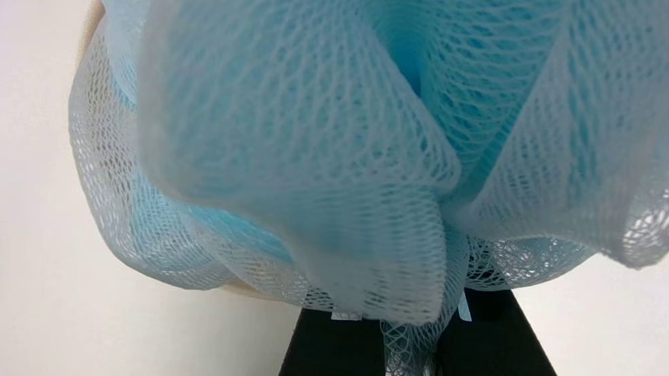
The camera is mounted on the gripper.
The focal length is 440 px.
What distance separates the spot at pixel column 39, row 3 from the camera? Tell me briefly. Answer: Approximately 25.9 centimeters.
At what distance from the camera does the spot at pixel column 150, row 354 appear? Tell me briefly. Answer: It's roughly 26.3 centimeters from the lens.
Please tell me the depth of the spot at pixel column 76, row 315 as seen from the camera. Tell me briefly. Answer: 26.2 centimeters or so.
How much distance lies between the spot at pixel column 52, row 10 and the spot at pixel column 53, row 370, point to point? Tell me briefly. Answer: Just about 20.9 centimeters.
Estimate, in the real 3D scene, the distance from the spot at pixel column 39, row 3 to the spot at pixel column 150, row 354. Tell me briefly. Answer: Looks like 21.2 centimeters.
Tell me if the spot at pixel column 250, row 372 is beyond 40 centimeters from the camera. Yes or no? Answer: No.
